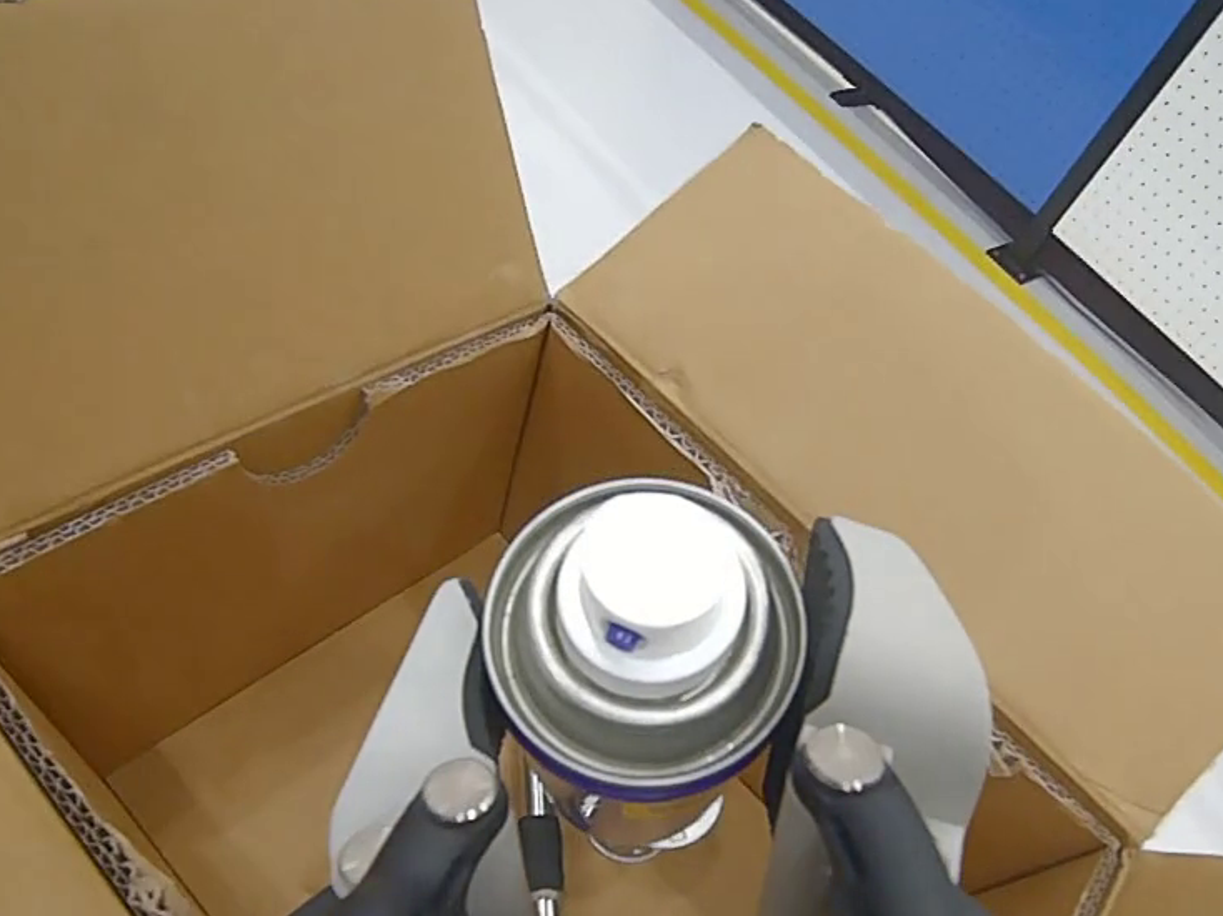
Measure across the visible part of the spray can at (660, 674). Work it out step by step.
True size ≈ 4.0 cm
Endpoints: (497, 566), (765, 744)
Apparent size = √((765 - 497)² + (744 - 566)²) = 322 px
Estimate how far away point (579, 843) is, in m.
0.370
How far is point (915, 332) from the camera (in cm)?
31.2
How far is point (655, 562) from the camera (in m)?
0.090
